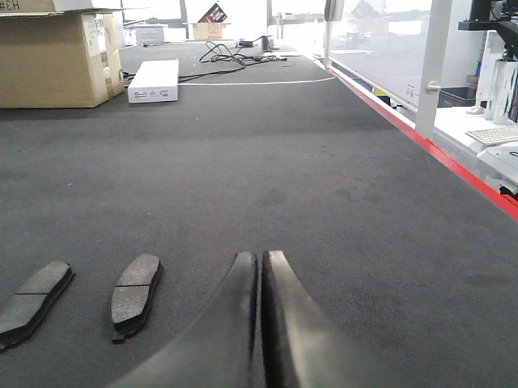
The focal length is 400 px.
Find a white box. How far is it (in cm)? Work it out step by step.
Pixel: (155, 81)
Edges: (131, 82), (177, 80)
Apparent size = √((177 - 131)² + (82 - 80)²) = 46 px
Physical size ≈ 14.3 cm
Depth = focal length · physical size / apparent size = 400 · 14.3 / 46 = 124.3 cm
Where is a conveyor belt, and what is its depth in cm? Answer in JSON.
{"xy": [214, 174], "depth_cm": 68.0}
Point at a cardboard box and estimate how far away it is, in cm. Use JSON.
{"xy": [60, 60], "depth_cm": 111.1}
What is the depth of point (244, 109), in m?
1.11
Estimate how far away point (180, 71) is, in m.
1.77
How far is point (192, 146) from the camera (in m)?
0.82
